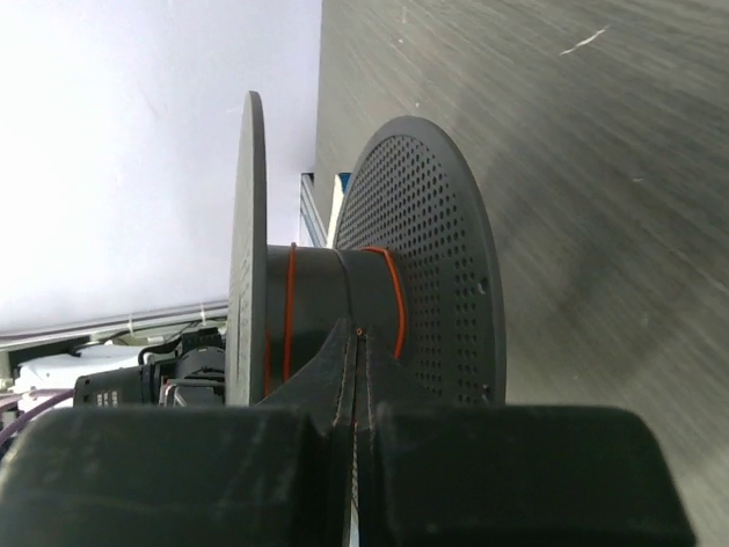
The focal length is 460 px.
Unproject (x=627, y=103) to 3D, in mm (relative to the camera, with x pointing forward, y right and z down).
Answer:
(166, 97, -63)

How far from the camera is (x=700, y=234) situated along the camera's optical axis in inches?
5.78

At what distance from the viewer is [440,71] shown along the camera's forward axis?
0.292 m

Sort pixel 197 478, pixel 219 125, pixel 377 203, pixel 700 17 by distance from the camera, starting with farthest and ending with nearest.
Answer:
pixel 219 125 > pixel 377 203 > pixel 700 17 > pixel 197 478

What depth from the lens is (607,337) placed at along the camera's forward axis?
19.0 cm

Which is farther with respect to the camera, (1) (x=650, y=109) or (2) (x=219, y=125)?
(2) (x=219, y=125)

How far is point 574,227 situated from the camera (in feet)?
0.655

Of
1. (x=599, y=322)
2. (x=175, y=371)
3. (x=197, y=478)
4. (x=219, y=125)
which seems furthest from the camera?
(x=219, y=125)

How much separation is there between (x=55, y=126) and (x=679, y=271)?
723 millimetres

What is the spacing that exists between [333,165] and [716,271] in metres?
0.489

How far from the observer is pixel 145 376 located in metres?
0.354

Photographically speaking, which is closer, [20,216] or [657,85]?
[657,85]

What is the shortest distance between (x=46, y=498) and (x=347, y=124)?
1.656 ft

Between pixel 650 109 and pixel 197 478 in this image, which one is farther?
pixel 650 109

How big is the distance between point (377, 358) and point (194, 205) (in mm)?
728

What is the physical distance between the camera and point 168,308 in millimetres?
907

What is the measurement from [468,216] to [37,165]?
710 mm

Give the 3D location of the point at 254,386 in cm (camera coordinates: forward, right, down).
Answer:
(13.3, -3.2, 3.3)

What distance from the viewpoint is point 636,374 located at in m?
0.178

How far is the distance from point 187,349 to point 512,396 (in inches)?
11.37

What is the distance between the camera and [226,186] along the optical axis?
75.2 cm

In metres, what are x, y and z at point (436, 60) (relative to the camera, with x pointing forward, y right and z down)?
(0.295, 0.047, -0.139)

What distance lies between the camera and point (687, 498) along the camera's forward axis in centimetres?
3.0
